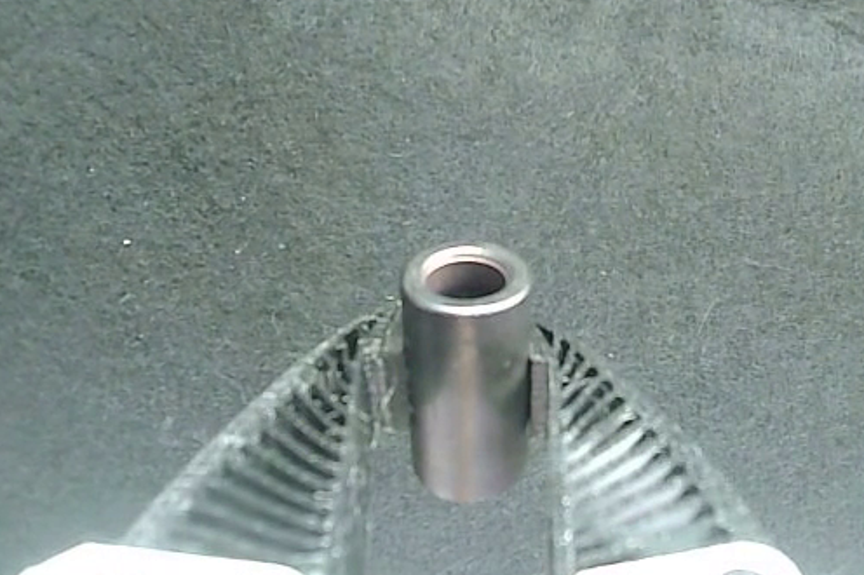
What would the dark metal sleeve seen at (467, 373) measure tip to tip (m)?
0.040
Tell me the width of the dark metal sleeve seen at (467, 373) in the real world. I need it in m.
0.021
